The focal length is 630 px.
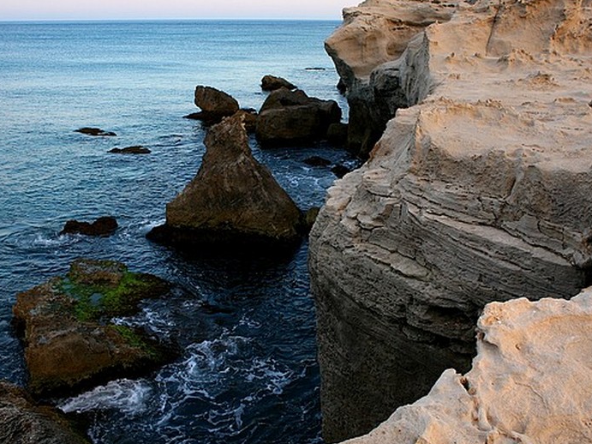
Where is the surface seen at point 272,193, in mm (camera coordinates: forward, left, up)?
(21078, 794, 959)

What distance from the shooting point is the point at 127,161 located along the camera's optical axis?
31757 millimetres

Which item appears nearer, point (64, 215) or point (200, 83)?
point (64, 215)

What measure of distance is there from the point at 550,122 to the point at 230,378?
8.37 m

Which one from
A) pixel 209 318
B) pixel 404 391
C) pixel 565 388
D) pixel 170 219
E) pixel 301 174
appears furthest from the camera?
pixel 301 174

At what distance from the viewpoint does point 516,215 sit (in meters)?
7.85

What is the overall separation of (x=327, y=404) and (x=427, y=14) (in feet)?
66.9

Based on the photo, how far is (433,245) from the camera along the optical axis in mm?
8176

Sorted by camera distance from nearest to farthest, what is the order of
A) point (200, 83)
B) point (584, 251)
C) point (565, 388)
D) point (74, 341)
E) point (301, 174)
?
point (565, 388)
point (584, 251)
point (74, 341)
point (301, 174)
point (200, 83)

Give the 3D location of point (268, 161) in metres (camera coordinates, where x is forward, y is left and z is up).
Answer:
(31.01, 1.34, 2.97)

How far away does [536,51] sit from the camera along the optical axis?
15.8 m

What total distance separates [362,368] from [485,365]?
5217 millimetres

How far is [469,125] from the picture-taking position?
32.1ft

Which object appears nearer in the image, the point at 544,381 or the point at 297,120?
the point at 544,381

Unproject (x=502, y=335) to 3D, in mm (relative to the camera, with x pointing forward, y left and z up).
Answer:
(4680, -1527, -838)

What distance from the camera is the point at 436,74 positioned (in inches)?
581

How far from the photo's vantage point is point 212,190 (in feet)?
68.5

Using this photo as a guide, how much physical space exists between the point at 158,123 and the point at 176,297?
27059 mm

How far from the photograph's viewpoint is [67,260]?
1970 cm

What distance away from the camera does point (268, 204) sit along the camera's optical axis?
68.0ft

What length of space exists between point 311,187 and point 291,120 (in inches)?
350

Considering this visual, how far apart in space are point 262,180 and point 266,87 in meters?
35.8

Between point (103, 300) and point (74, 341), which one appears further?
point (103, 300)
